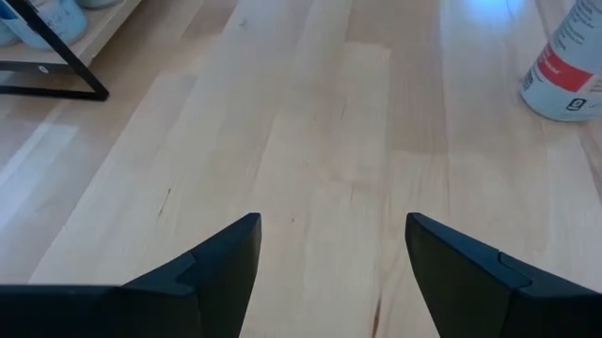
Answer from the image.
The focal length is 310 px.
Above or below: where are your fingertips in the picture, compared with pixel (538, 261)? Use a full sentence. The fingertips appear above pixel (538, 261) in the picture.
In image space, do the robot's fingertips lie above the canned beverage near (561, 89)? No.
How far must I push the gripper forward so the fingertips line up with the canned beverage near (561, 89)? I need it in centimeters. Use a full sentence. The gripper's remaining advance to be level with the canned beverage near (561, 89) is 12.3 cm.
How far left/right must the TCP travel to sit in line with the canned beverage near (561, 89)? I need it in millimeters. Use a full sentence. Centering the tool tip on the canned beverage near (561, 89) calls for a sideways translation of 170 mm right.
